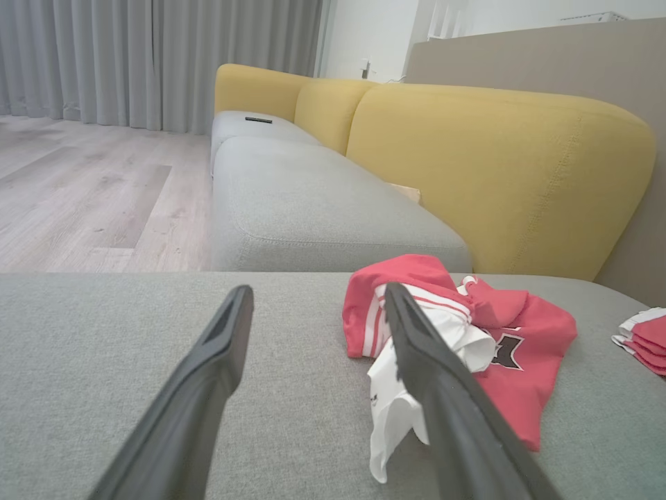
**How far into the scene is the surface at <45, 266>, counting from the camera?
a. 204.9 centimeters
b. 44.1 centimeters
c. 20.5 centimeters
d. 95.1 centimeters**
d

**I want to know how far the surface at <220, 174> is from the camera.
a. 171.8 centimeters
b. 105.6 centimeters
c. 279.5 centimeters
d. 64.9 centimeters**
b

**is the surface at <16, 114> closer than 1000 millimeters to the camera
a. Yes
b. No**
b

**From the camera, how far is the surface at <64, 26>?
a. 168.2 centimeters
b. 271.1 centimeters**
b

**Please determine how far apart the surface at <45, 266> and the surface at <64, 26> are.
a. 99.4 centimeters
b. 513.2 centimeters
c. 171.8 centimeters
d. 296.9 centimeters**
d

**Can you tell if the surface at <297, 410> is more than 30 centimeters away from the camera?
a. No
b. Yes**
a

